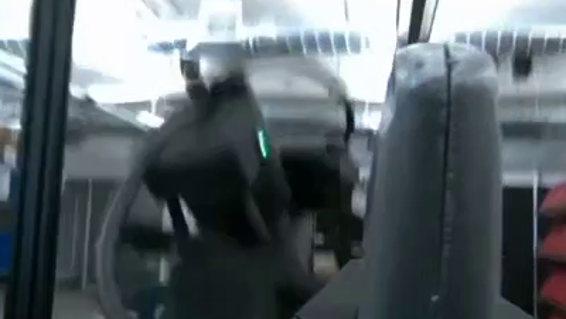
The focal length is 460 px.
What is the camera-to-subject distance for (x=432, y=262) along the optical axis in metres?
0.059

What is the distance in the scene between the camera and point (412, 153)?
0.207 feet

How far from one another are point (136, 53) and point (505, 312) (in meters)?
4.646

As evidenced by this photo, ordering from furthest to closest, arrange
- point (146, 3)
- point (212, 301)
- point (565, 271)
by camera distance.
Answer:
point (146, 3) > point (565, 271) > point (212, 301)

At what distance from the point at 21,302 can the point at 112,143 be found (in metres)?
4.494

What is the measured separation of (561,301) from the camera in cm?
276.0

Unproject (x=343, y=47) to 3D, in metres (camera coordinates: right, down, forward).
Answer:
(0.528, -0.952, 3.977)

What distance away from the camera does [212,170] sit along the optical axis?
21.7cm

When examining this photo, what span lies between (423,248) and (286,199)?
18.7cm

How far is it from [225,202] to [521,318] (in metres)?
0.164

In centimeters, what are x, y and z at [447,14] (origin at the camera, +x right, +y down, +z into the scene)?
(148.7, -130.1, 405.3)

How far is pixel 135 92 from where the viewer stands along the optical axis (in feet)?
15.364

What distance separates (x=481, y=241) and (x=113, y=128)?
5.003 metres

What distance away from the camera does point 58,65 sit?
0.566 m

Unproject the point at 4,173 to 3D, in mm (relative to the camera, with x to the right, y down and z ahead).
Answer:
(-2063, 122, 3775)

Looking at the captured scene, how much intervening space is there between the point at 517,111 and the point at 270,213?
4889mm

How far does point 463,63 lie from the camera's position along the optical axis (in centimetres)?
6.5

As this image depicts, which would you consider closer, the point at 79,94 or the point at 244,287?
the point at 244,287

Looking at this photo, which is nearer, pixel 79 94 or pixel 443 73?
pixel 443 73

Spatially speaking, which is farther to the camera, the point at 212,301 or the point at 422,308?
the point at 212,301

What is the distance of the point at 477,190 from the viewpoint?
61 millimetres

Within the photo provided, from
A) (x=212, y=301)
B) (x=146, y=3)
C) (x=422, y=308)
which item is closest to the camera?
(x=422, y=308)

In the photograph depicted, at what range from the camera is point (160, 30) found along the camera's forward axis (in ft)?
13.927
